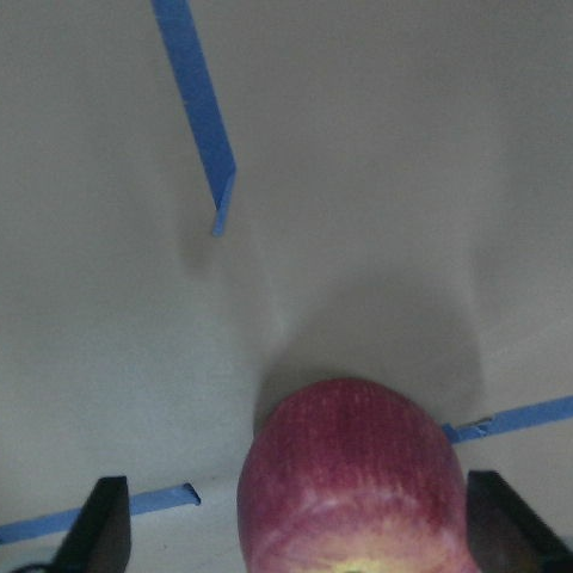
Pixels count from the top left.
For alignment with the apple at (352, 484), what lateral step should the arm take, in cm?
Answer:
Right: 1.5 cm.
